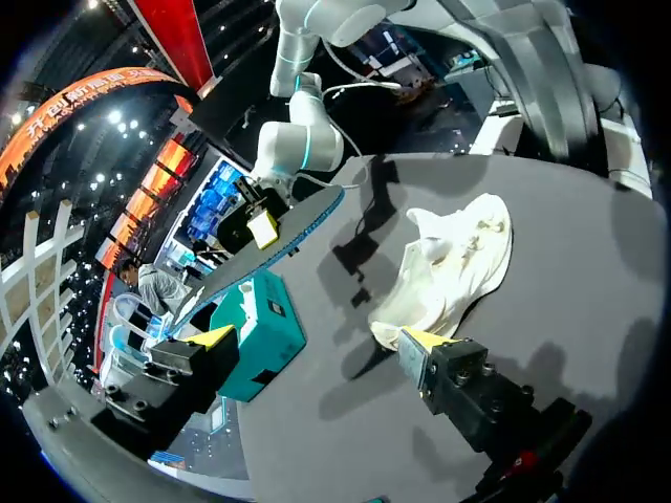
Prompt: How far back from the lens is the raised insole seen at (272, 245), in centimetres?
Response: 20.1

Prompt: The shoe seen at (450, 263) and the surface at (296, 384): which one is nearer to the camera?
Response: shoe seen at (450, 263)

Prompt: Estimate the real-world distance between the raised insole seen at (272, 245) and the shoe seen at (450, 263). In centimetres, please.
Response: 20.1

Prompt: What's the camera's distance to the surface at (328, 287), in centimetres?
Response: 57.0

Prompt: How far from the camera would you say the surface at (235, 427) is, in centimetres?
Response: 48.4

